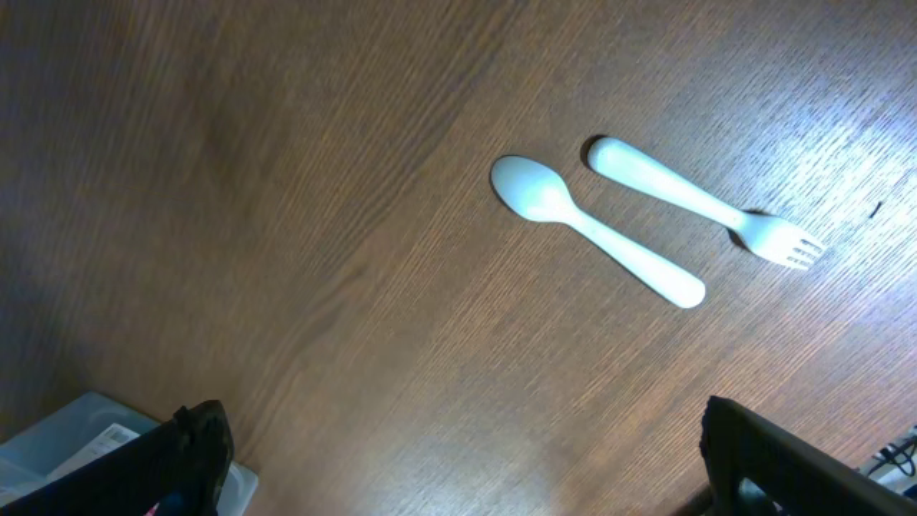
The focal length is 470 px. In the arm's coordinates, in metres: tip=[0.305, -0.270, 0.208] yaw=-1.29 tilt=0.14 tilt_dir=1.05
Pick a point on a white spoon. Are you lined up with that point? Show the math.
White spoon: pixel (530, 187)
Spot straight below the gripper: (489, 202)
Gap right in the image ≈ 0.024 m
Gap up in the image ≈ 0.013 m
Image right, in the arm's axes = (cos(yaw), sin(yaw)) = (cos(-1.29), sin(-1.29)) = (0.277, -0.961)
Image up, in the arm's axes = (-sin(yaw), cos(yaw)) = (0.961, 0.277)
Move = gap right × image right + gap up × image up = 0.024 × (0.277, -0.961) + 0.013 × (0.961, 0.277) = (0.019, -0.019) m
New position = tip + move = (0.305, -0.270) + (0.019, -0.019) = (0.324, -0.289) m
Distance to move = √(0.019² + (-0.019)²) = 0.027 m
Lined up (within 0.02 m)? 0.027 ≥ 0.02, so no
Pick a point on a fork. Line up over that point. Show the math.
Fork: pixel (778, 241)
Spot straight below the gripper: (489, 202)
Gap right in the image ≈ 0.174 m
Gap up in the image ≈ -0.016 m
Image right, in the arm's axes = (cos(yaw), sin(yaw)) = (cos(-1.29), sin(-1.29)) = (0.277, -0.961)
Image up, in the arm's axes = (-sin(yaw), cos(yaw)) = (0.961, 0.277)
Move = gap right × image right + gap up × image up = 0.174 × (0.277, -0.961) + (-0.016) × (0.961, 0.277) = (0.033, -0.172) m
New position = tip + move = (0.305, -0.270) + (0.033, -0.172) = (0.338, -0.442) m
Distance to move = √(0.033² + (-0.172)²) = 0.175 m
Lined up before moving (within 0.02 m)? 0.175 ≥ 0.02, so no
